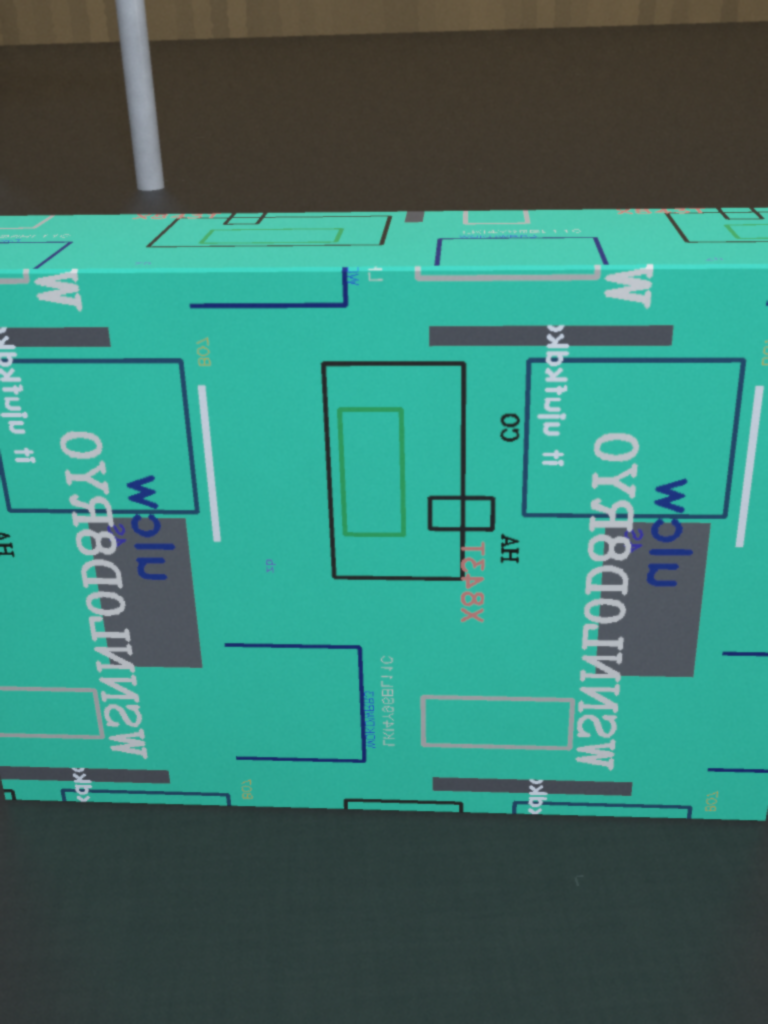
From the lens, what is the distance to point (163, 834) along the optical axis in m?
0.320

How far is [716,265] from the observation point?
251mm

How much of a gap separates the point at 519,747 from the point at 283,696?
0.066 m

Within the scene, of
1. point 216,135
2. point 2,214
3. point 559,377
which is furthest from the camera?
point 216,135

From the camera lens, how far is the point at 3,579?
30.0 centimetres

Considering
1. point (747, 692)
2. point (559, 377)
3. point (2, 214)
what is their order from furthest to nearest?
point (2, 214) > point (747, 692) > point (559, 377)

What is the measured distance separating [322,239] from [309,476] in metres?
0.059

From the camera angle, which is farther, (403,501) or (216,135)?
(216,135)

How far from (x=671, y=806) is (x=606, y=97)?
5.477 ft

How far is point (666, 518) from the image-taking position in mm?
279

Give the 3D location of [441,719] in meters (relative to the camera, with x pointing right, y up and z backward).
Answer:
(0.016, -0.056, -0.310)

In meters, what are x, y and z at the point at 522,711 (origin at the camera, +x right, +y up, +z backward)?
(0.037, -0.053, -0.307)

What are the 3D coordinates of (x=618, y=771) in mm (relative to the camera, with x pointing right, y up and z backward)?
(64, -71, -313)

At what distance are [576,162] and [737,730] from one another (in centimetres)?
107.4

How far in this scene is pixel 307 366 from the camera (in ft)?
0.878

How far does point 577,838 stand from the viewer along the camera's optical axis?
31.4 cm

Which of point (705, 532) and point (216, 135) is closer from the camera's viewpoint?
point (705, 532)

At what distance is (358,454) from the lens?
277 millimetres

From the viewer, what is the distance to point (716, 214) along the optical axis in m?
0.296

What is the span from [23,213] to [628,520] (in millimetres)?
957

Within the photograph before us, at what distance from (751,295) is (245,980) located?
19.8 cm

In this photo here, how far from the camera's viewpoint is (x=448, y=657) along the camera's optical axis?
301mm

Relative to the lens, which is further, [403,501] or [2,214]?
[2,214]
